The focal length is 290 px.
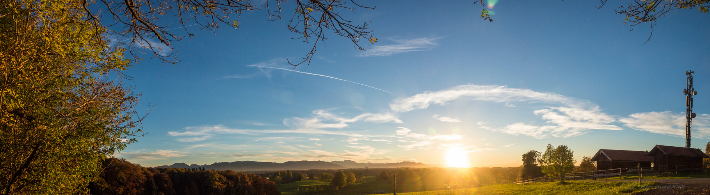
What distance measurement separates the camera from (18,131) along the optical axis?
995 centimetres

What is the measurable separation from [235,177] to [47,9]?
251ft

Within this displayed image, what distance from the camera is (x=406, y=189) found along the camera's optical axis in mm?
68438

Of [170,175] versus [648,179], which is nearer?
[648,179]

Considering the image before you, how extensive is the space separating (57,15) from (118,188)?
183ft

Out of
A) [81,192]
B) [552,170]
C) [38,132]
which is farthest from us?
[552,170]

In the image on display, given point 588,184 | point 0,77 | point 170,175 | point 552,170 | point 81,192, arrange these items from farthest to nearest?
point 170,175 → point 552,170 → point 588,184 → point 81,192 → point 0,77

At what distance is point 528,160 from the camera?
77875 millimetres

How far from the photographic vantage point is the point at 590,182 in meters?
23.2

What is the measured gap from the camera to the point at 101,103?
1219 cm

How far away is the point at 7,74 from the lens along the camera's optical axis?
25.1ft

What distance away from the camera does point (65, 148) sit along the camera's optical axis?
10.8 meters

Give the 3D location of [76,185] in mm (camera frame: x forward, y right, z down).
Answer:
(12211, -11585, 3659)

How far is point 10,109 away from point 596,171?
4399 centimetres

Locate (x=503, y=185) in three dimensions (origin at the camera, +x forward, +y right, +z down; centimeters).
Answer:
(3388, 1710, 1020)

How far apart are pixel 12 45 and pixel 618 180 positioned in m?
33.7

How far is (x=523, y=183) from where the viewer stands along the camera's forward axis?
3631 centimetres

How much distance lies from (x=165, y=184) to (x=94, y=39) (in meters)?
63.8

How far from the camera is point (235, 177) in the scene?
76.1 metres

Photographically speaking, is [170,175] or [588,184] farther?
[170,175]

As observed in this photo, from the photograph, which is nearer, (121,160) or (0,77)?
(0,77)

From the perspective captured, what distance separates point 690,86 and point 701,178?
24.6m

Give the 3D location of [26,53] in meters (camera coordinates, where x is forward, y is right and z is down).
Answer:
(7.70, -8.61, -1.16)
